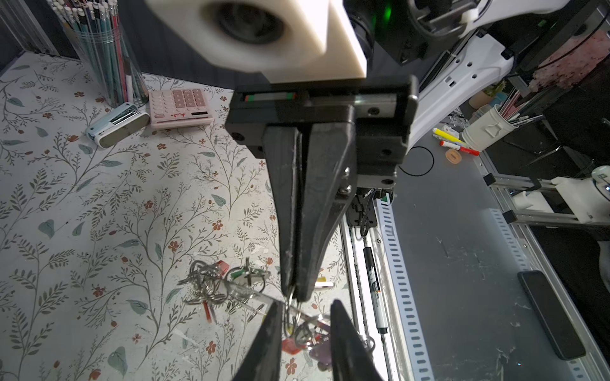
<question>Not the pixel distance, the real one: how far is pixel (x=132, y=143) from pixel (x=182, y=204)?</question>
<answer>Roughly 172mm in a straight line.</answer>
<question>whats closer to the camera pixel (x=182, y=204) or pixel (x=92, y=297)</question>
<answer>Looks like pixel (x=92, y=297).</answer>
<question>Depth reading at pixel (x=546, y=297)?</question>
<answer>Roughly 501mm.</answer>
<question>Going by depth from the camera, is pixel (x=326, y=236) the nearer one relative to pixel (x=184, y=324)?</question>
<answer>Yes.</answer>
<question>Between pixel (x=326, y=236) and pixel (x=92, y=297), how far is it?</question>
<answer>roughly 389mm</answer>
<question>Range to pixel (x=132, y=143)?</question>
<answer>Roughly 439mm from the viewpoint.</answer>
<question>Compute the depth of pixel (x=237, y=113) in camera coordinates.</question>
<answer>117mm or so.</answer>
